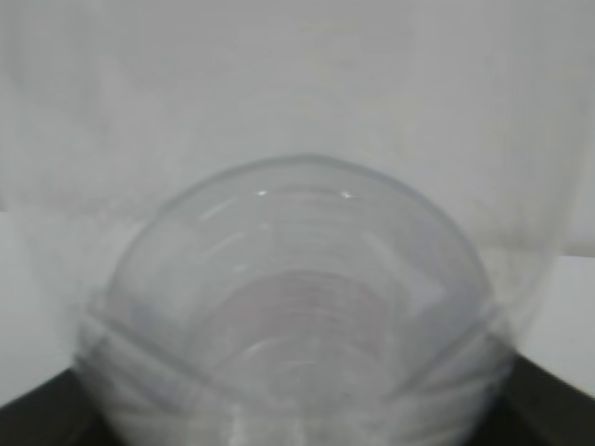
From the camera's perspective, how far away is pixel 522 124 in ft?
0.90

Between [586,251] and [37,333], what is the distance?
1.063ft

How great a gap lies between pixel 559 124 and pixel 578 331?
116 millimetres

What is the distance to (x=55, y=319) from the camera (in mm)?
250

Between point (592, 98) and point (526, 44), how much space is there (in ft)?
0.17

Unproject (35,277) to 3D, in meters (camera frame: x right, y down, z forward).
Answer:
(-0.149, 0.031, 0.273)

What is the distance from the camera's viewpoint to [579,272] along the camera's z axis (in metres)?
0.28

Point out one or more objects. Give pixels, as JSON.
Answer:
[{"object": "bottle", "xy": [300, 311]}]

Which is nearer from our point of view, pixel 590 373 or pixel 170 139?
pixel 590 373

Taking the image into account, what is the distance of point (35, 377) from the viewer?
224 millimetres

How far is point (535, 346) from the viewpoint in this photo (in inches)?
9.41

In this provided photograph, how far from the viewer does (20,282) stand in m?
0.27

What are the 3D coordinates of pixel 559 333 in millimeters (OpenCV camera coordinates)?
(135, 57, 246)

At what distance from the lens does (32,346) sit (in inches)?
9.32

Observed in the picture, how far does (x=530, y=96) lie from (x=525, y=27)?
4.2 centimetres

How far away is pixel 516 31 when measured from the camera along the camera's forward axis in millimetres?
237
